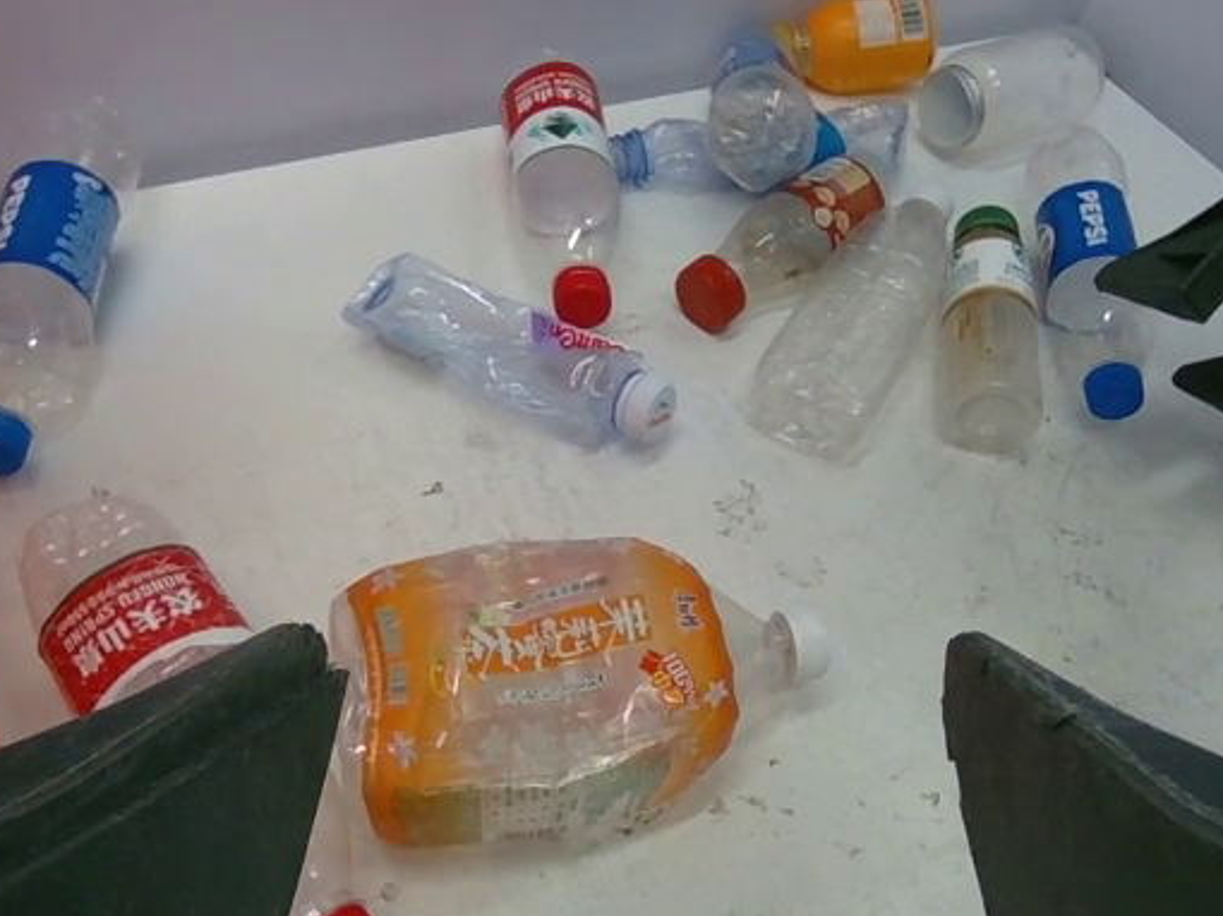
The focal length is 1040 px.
Turning the photo upside down by spinning it 180 degrees, on which side would the green cap @ (989, 217) appear, right or left? -> left
Within the frame, could more equal-width items be lined up side by side to the right of the green cap @ (989, 217) than to its left? -> no
